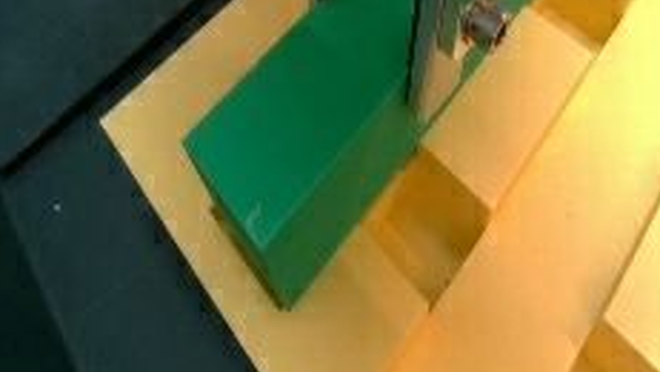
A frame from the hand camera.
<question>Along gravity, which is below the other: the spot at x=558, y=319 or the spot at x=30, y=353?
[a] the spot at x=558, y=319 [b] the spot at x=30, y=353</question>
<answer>b</answer>
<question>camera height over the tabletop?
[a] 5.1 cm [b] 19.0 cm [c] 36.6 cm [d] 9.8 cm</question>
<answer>b</answer>
